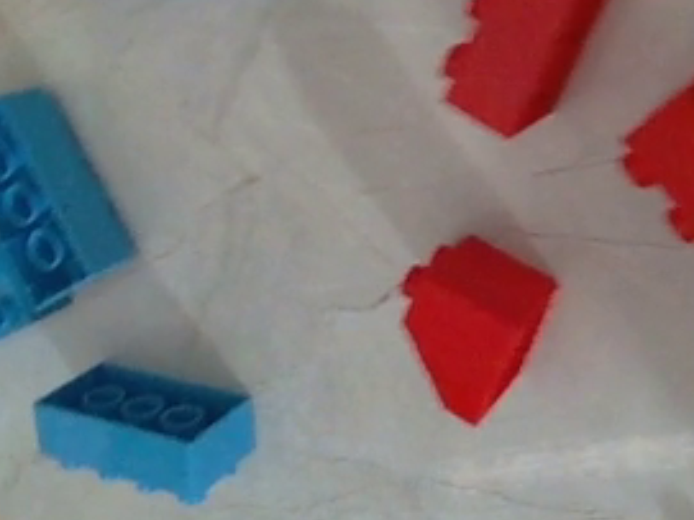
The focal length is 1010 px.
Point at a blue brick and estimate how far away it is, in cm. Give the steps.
Location: (149, 431)
Endpoints: (38, 404), (244, 456)
Size in pixels = √((244 − 38)² + (456 − 404)²) = 212 px
Real size ≈ 6.8 cm
Distance from the camera = focal length × real size / size in pixels = 1010 × 6.8 / 212 = 32.4 cm
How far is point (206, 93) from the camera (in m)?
0.30
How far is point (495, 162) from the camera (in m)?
0.27
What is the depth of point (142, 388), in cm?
33.5
